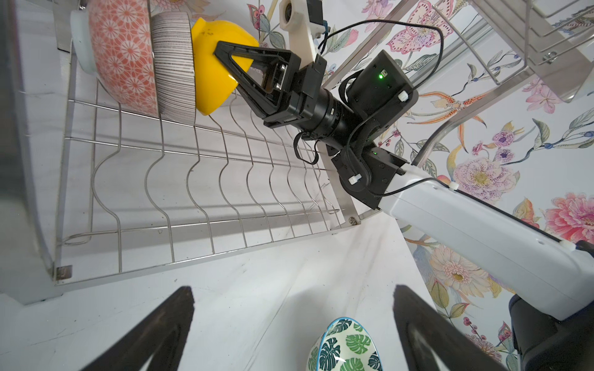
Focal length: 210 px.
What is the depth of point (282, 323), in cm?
26.9
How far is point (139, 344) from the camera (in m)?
0.06
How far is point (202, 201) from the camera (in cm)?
27.1
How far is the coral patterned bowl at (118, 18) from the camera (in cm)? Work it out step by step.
Physical span ~ 4.8 cm
Edges: (95, 60), (152, 55)
Apparent span = sqrt((152 - 95)**2 + (60 - 55)**2) = 57 px
Distance = focal length * physical span / apparent span = 210 * 4.8 / 57 = 17.7 cm
